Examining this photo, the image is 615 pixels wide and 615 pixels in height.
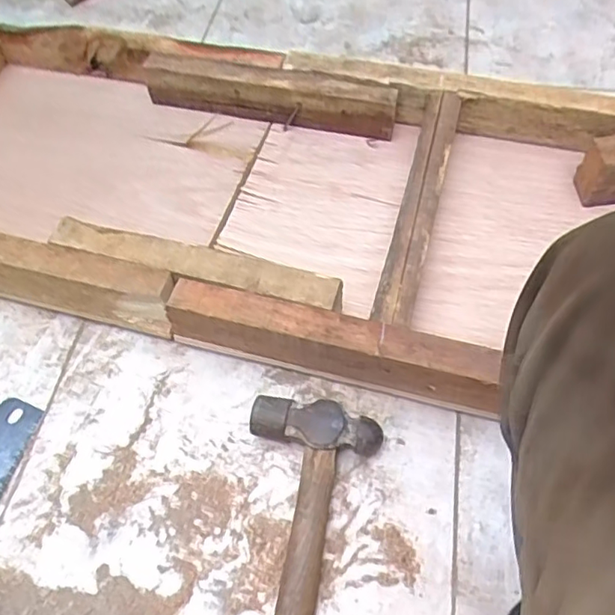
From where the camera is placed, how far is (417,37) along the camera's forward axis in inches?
31.13

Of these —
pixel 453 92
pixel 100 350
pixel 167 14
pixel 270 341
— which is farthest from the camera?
pixel 167 14

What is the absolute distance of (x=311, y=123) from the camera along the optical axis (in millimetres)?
706

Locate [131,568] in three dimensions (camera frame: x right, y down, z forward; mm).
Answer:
(-149, 222, 499)

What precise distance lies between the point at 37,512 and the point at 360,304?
360 millimetres

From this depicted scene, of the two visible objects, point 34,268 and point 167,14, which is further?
point 167,14

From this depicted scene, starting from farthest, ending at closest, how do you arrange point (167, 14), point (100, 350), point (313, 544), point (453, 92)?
point (167, 14), point (453, 92), point (100, 350), point (313, 544)

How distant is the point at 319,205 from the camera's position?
66.9cm

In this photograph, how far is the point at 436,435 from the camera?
1.811ft

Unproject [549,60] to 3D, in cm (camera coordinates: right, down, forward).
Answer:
(35.3, -36.0, 85.7)

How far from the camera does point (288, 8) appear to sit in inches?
32.15

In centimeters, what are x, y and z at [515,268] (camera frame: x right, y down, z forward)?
(22.0, -4.2, 62.2)

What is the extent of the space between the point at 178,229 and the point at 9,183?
207 mm

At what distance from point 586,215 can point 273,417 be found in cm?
43.3

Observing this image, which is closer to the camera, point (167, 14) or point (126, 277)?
point (126, 277)

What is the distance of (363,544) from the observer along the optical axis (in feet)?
1.651

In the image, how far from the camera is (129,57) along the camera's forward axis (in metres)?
0.723

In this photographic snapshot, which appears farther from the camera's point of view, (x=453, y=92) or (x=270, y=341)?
(x=453, y=92)

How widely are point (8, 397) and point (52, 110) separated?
372mm

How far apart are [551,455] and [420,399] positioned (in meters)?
0.414

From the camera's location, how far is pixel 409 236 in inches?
22.91

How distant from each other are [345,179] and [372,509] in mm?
370

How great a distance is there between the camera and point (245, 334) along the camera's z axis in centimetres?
54.3
